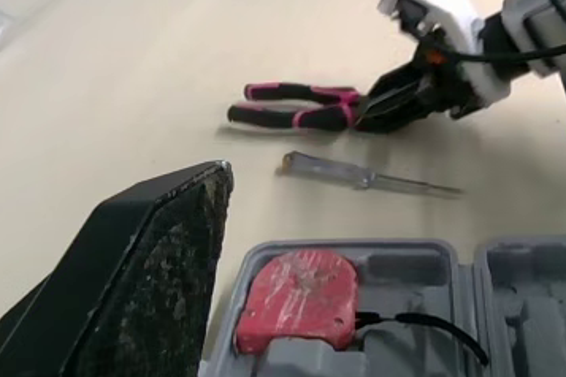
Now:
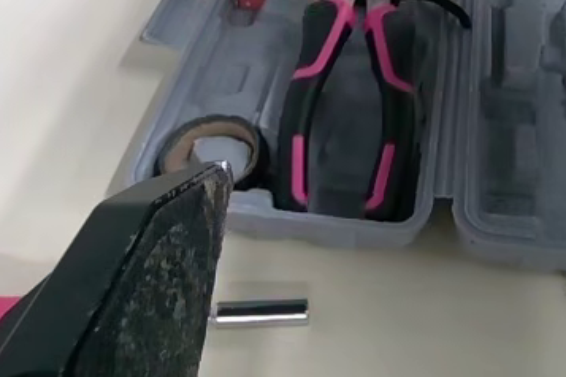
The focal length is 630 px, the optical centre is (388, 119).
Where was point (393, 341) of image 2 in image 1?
out of view
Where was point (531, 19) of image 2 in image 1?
[551, 332]
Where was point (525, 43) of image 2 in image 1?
[550, 367]
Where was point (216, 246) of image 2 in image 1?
on the gripper
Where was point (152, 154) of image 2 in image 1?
out of view
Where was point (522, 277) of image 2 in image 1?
out of view
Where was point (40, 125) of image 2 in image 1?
out of view
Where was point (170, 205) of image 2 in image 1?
on the gripper
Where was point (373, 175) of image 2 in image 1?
out of view
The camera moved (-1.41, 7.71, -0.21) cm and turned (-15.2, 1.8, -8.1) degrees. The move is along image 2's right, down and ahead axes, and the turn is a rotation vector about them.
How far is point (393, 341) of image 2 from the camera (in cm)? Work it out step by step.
Same point in image 1: out of view, so can't triangulate
Estimated depth: about 21.6 cm
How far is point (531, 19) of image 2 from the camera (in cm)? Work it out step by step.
Same point in image 1: (551, 332)
Lens distortion: small
Corrected for the turn = (551, 332) rotated by (15.2, -1.8, 8.1) degrees = (503, 175)
Parallax in y = 175 - 19 = 156 px
Pixels from centre = 175 - 119 = 56 px
Depth = (focal length * move down - pixels from centre * move ahead) / parallax = (630 * 7.71 - 56 * (-0.21)) / 156 = (4857.3 - (-11.76)) / 156 = 4869.06 / 156 = 31.2 cm
